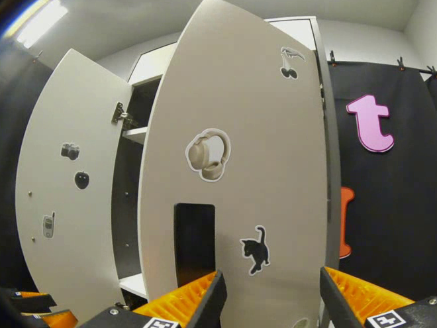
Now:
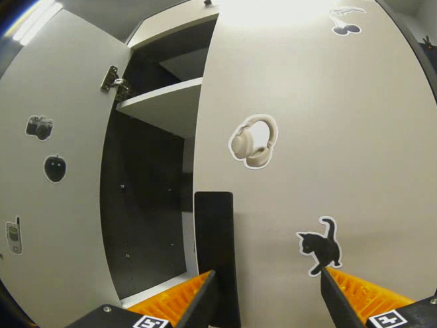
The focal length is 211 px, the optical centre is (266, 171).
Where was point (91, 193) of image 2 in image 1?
[105, 198]
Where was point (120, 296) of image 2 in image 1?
[119, 277]
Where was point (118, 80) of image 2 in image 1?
[124, 114]
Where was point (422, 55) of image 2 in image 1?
[335, 104]
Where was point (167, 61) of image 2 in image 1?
hidden
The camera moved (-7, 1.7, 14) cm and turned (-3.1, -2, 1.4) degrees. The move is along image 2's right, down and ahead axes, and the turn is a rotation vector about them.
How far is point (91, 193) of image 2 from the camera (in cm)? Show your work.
Match in image 1: (105, 198)
Lens distortion: too large to triangulate
Depth ≈ 26.5 cm
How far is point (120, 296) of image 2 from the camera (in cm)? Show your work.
Match in image 1: (119, 277)
Lens distortion: too large to triangulate
Depth ≈ 27.4 cm
